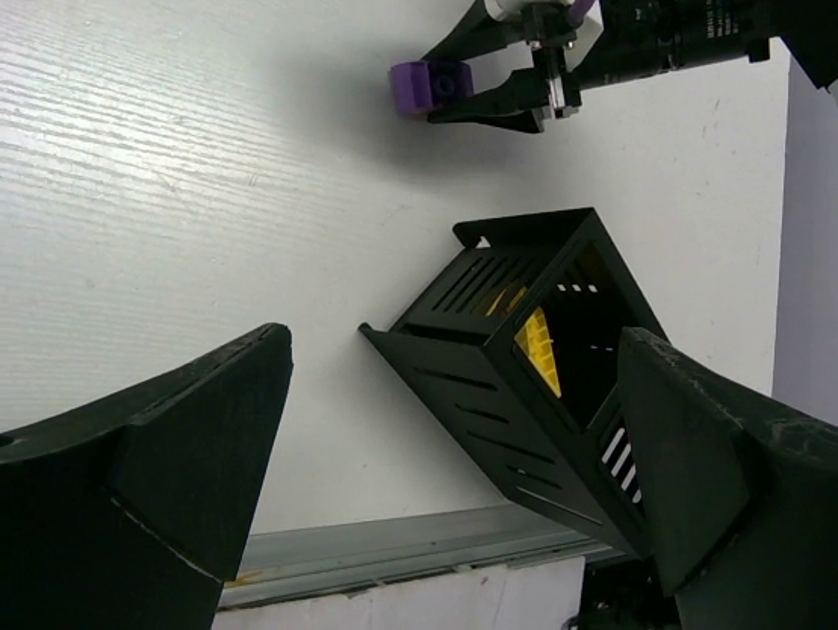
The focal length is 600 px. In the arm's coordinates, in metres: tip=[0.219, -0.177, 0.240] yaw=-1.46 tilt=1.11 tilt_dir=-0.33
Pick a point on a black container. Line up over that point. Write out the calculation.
Black container: at (555, 455)
Spot straight below the gripper: (192, 321)
Offset right in the image: about 0.154 m
Offset up in the image: about -0.071 m
Image right, in the arm's axes = (cos(yaw), sin(yaw)) = (cos(-1.46), sin(-1.46)) = (0.111, -0.994)
Image up, in the arm's axes = (-sin(yaw), cos(yaw)) = (0.994, 0.111)
Move = offset right * image right + offset up * image up = 0.154 * (0.111, -0.994) + (-0.071) * (0.994, 0.111) = (-0.053, -0.161) m
Target = tip + move = (0.219, -0.177) + (-0.053, -0.161) = (0.166, -0.338) m
Length of the move = sqrt((-0.053)^2 + (-0.161)^2) = 0.169 m
Lined up before moving (within 0.02 m)? 0.169 >= 0.02, so no
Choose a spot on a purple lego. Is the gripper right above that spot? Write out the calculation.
Purple lego: at (425, 85)
Spot straight below the gripper: (192, 321)
Offset right in the image: about 0.129 m
Offset up in the image: about 0.152 m
Image right, in the arm's axes = (cos(yaw), sin(yaw)) = (cos(-1.46), sin(-1.46)) = (0.111, -0.994)
Image up, in the arm's axes = (-sin(yaw), cos(yaw)) = (0.994, 0.111)
Move = offset right * image right + offset up * image up = 0.129 * (0.111, -0.994) + 0.152 * (0.994, 0.111) = (0.165, -0.111) m
Target = tip + move = (0.219, -0.177) + (0.165, -0.111) = (0.384, -0.288) m
Length of the move = sqrt(0.165^2 + (-0.111)^2) = 0.199 m
Lined up (within 0.02 m)? 0.199 >= 0.02, so no
